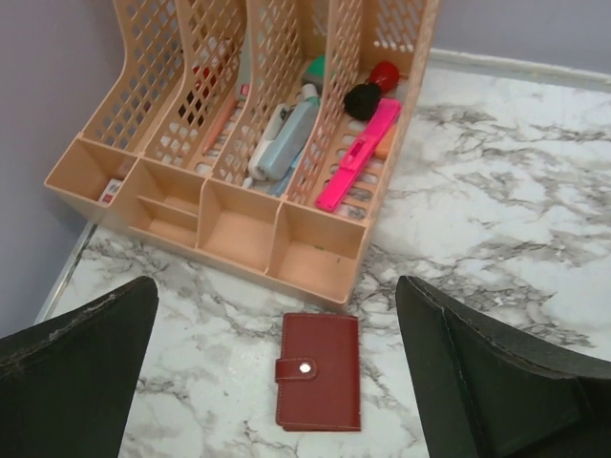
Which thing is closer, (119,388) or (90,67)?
(119,388)

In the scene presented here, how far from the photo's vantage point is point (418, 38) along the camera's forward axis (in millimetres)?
358

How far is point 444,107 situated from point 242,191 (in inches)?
11.59

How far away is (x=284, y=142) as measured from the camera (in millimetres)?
475

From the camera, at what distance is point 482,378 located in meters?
0.085

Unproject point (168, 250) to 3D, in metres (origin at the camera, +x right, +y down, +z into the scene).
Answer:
(-0.156, 0.024, 0.467)

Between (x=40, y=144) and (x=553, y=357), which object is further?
(x=40, y=144)

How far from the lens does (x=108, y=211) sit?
40.4 centimetres

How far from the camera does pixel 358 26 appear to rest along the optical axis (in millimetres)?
480

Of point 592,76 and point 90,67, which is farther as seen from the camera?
point 592,76

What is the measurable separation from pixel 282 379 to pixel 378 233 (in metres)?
0.187

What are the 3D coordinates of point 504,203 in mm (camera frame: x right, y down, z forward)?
(222, -28, 464)

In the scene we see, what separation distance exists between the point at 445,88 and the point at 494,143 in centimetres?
10.1

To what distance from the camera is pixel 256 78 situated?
1.480ft

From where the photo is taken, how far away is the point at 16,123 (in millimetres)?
405

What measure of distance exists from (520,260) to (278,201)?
0.860ft

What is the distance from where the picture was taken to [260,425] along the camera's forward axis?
1.269 feet

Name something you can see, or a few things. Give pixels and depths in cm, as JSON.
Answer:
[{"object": "card holder", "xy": [319, 373], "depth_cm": 38.5}, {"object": "peach desk organiser", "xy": [252, 125], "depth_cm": 47.3}, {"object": "marble table", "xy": [558, 191], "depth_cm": 46.6}]
